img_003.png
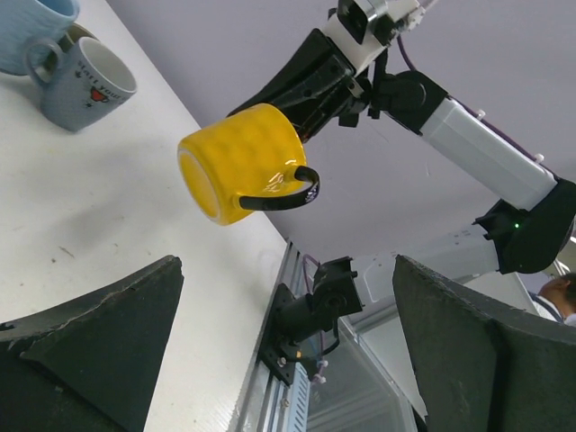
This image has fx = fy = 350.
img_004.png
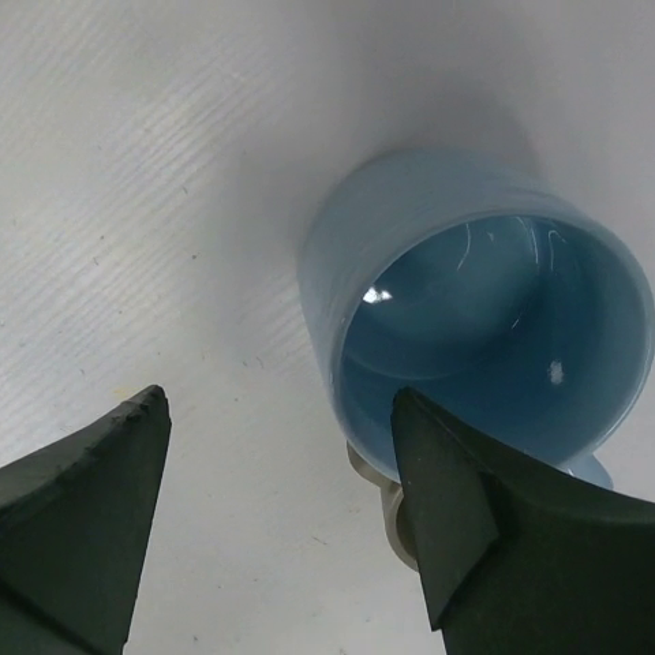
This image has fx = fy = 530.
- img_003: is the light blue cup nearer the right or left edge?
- left
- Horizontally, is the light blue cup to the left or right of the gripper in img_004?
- right
